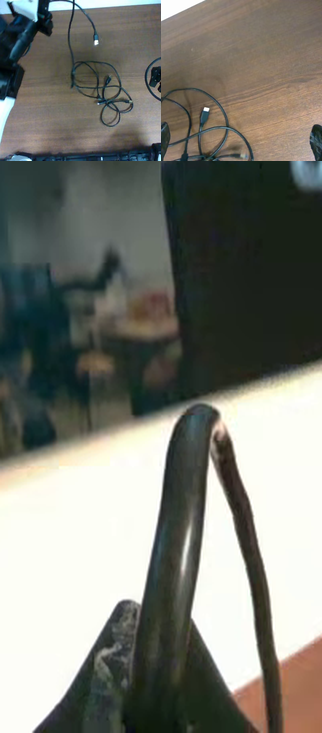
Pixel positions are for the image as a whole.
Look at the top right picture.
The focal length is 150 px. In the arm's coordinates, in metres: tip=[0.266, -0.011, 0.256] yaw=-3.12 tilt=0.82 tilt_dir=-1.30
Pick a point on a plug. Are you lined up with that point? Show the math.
Plug: pixel (205, 113)
Spot straight below the gripper: (271, 134)
Error right in the image: about -0.172 m
Error up in the image: about 0.053 m
Image right, in the arm's axes = (cos(yaw), sin(yaw)) = (cos(-3.12), sin(-3.12)) = (-1.000, -0.022)
Image up, in the arm's axes = (-sin(yaw), cos(yaw)) = (0.022, -1.000)
Move = error right * image right + error up * image up = -0.172 * (-1.000, -0.022) + 0.053 * (0.022, -1.000) = (0.173, -0.049) m
Target = tip + move = (0.266, -0.011) + (0.173, -0.049) = (0.439, -0.060) m
Distance to move = sqrt(0.173^2 + (-0.049)^2) = 0.180 m
Lined up (within 0.02 m)? 0.180 >= 0.02, so no
